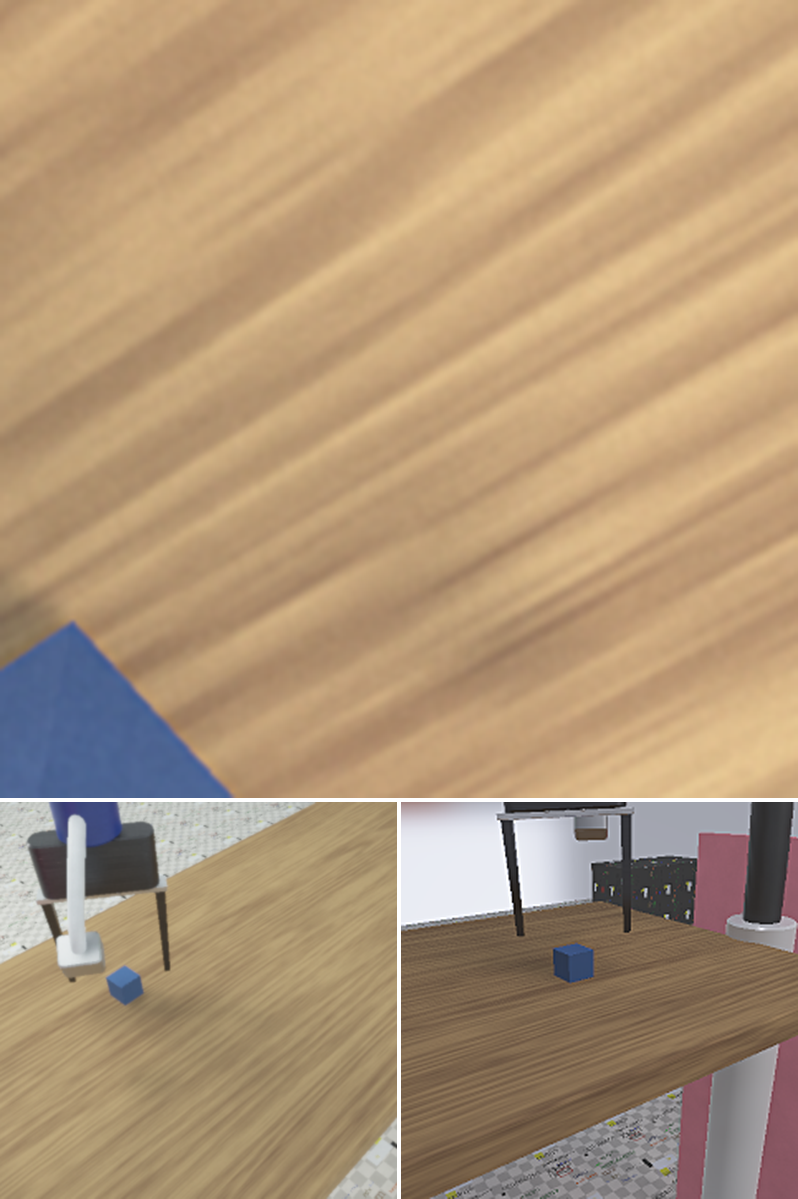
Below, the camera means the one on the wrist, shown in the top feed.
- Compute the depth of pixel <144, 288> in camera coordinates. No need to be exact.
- 14 cm
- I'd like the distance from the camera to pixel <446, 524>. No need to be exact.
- 15 cm
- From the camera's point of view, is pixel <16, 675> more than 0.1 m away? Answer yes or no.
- yes
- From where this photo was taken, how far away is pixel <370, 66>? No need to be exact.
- 13 cm
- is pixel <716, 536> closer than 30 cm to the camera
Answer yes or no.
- yes
